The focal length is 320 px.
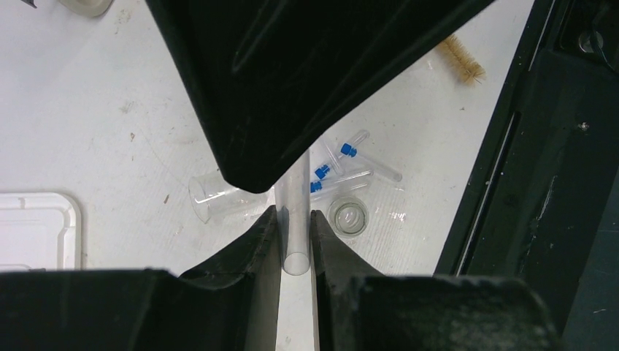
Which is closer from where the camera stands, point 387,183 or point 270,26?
point 270,26

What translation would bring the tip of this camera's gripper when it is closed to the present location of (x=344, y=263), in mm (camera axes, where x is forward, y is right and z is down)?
(-67, 15, 5)

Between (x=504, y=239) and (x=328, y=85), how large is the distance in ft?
1.35

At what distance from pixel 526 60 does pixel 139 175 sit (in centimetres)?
51.7

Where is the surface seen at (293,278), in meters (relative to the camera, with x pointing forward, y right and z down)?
(0.392, -0.018, 0.123)

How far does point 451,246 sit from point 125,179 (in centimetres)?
42.0

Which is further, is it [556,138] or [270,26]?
[556,138]

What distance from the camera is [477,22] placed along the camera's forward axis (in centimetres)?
40.4

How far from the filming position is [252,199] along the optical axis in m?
0.40

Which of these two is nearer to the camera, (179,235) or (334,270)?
(334,270)

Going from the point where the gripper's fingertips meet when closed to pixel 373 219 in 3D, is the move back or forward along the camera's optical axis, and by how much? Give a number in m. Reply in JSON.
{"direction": "forward", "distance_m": 0.245}

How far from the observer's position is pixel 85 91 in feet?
1.34

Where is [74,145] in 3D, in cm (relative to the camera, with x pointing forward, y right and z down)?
(40.4, -30.2, -4.4)

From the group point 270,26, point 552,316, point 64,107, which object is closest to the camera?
point 270,26

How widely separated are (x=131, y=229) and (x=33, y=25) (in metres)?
0.30

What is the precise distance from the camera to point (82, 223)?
39.8 centimetres

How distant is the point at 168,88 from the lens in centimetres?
40.6

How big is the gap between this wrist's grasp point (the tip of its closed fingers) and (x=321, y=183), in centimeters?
24.7

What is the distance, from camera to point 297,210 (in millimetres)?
109

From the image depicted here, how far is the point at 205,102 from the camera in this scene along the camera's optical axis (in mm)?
69

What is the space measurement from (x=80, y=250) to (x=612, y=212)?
664mm

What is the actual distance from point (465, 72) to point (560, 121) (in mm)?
140

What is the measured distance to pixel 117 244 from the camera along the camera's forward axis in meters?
0.40

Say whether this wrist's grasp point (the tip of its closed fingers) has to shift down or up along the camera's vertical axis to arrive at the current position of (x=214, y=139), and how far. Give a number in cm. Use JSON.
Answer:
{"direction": "up", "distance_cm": 2.7}

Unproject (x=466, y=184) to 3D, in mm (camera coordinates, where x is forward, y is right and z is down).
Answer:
(395, 200, 7)

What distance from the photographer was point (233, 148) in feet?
0.26

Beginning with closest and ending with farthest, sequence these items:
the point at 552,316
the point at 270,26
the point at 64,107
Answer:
the point at 270,26, the point at 552,316, the point at 64,107
